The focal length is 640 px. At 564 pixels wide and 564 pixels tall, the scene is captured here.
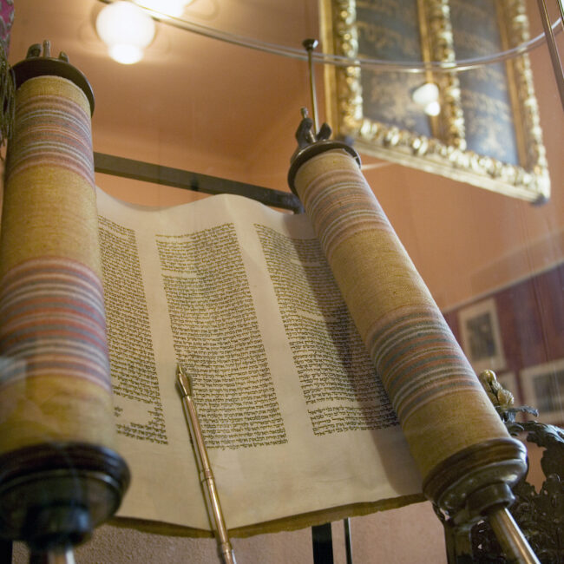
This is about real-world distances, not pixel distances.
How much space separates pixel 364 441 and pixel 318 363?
0.30 ft

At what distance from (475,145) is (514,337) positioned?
60 cm

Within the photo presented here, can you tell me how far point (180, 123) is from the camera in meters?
1.25

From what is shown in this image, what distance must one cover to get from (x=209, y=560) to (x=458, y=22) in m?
1.52

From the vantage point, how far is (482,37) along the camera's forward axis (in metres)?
1.75

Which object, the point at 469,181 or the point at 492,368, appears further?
the point at 469,181

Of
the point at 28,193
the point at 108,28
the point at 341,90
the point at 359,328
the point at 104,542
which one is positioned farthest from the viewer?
the point at 341,90

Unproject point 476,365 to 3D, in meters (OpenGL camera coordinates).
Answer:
(0.37, -0.16, -1.21)

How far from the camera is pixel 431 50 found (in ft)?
5.46

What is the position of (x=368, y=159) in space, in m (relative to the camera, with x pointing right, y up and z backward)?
(0.20, 0.29, -1.48)

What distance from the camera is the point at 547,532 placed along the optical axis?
0.66m

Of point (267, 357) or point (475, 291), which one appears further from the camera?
point (475, 291)

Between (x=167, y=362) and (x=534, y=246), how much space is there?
91 centimetres

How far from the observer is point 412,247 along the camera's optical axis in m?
1.27

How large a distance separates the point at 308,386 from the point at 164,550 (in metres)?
0.36

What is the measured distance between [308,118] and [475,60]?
73cm

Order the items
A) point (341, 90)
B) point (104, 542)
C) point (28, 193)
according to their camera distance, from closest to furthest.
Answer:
point (28, 193) < point (104, 542) < point (341, 90)

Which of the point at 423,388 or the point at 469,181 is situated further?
the point at 469,181

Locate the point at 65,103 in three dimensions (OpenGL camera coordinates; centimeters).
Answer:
(-20, 17, -59)

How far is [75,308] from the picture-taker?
0.44m

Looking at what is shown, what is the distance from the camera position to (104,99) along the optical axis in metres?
1.09

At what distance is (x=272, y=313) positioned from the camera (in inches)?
26.5

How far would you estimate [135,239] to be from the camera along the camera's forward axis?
69 centimetres
